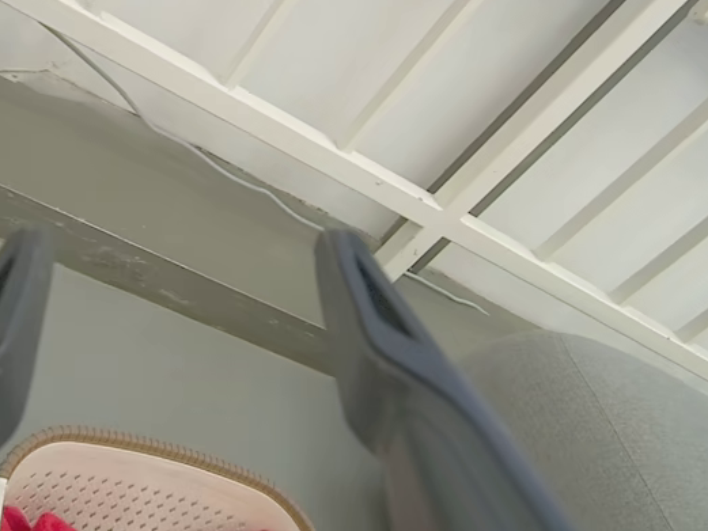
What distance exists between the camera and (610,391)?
724mm

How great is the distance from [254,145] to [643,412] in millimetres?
658

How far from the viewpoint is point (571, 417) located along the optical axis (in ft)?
2.308

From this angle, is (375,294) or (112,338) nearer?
(375,294)

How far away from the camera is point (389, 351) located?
0.081 m

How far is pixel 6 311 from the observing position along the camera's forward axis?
77 mm

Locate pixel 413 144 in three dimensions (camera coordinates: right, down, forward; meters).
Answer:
(0.099, -0.211, 1.214)

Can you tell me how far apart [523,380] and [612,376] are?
0.258 feet

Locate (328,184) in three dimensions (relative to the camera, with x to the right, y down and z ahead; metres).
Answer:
(-0.044, -0.142, 1.186)

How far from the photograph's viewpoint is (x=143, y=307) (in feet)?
2.690

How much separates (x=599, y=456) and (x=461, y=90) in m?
0.676

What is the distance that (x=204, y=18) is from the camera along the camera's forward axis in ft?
3.270

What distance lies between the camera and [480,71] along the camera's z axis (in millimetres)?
1153

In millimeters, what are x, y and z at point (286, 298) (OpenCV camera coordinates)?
(-92, 45, 933)

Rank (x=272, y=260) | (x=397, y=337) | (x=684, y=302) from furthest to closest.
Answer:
(x=684, y=302) > (x=272, y=260) > (x=397, y=337)

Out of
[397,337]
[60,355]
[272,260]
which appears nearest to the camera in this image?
[397,337]

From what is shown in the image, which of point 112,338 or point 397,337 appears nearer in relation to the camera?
point 397,337

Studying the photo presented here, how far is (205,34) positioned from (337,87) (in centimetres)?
23.6

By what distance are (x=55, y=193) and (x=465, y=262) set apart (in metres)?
0.842

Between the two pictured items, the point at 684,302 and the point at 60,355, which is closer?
the point at 60,355

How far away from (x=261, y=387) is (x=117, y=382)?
0.721 ft

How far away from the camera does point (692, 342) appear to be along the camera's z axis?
141.8cm

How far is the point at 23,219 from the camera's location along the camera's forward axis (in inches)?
27.95
